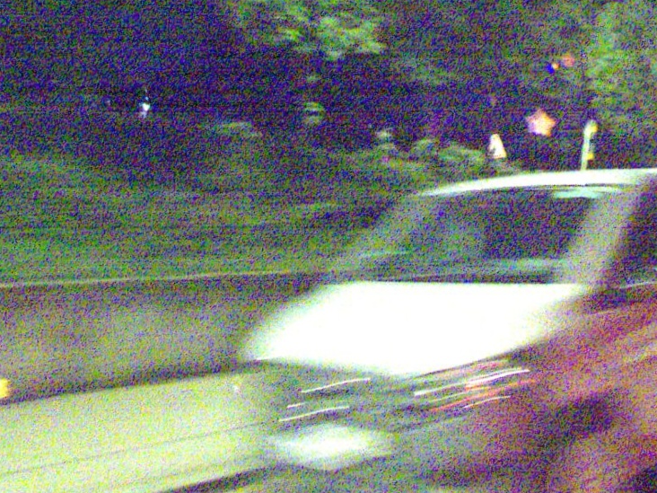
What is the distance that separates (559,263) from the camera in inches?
187

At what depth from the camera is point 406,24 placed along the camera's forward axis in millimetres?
15225

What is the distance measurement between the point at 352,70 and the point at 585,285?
45241 mm

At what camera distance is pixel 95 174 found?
10.3 metres

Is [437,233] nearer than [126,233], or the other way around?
[437,233]

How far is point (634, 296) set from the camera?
482 cm

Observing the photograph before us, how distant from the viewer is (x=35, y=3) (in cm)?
902

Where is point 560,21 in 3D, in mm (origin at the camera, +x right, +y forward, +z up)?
(4513, 17643, 4242)

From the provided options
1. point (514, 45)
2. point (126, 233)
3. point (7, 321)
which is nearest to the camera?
point (7, 321)

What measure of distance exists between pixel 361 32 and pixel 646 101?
7875 mm

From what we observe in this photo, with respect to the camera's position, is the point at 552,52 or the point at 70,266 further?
the point at 552,52

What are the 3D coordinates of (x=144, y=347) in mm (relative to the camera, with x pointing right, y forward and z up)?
(-1650, 7882, -859)

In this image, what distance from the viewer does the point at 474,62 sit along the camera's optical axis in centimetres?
1609

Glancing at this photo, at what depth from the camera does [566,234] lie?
5054 mm

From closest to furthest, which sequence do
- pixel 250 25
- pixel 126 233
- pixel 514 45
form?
1. pixel 126 233
2. pixel 514 45
3. pixel 250 25

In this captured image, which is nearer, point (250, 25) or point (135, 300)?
point (135, 300)

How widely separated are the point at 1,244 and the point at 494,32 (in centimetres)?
973

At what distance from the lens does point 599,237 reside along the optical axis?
4.77 m

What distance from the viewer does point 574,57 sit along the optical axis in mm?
16069

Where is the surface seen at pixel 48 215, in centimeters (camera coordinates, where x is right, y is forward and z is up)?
(-265, 828, 28)

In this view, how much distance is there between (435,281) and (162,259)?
4261 millimetres

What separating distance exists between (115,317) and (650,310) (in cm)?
453

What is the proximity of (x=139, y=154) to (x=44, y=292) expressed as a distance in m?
4.15
